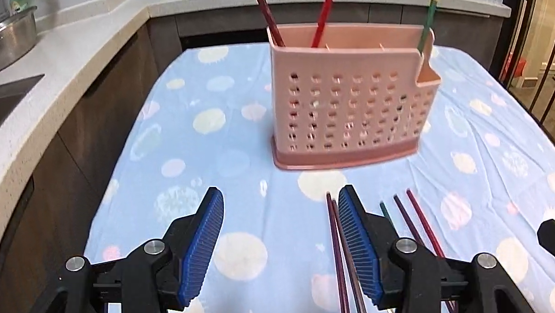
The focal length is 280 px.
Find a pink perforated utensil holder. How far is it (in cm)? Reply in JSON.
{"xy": [348, 99], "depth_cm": 26.4}
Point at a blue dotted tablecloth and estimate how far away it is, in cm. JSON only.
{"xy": [233, 141], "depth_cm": 35.5}
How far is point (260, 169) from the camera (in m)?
0.32
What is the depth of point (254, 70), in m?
0.49
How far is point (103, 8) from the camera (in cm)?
71.1
